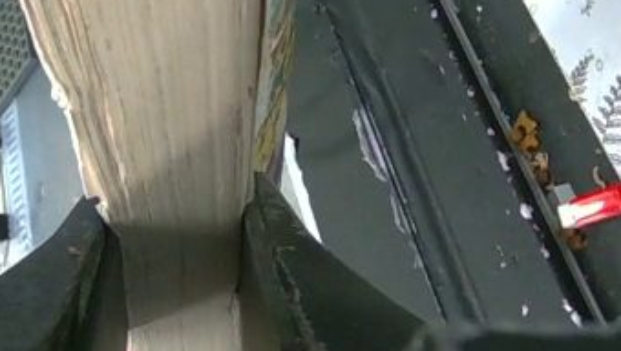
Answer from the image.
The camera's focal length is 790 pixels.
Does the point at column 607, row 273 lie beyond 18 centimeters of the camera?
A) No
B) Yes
B
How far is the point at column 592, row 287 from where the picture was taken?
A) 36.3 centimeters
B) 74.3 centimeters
A
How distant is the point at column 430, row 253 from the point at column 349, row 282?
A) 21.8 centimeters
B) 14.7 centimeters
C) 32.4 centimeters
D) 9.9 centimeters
C
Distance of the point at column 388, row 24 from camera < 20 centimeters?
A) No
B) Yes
A
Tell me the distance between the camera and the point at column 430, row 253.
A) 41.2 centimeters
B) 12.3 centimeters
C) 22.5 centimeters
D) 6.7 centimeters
A
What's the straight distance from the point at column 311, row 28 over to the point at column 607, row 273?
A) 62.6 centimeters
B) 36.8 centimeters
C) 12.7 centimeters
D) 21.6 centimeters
D
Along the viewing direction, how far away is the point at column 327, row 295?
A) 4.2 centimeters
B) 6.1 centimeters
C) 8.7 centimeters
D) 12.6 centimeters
C
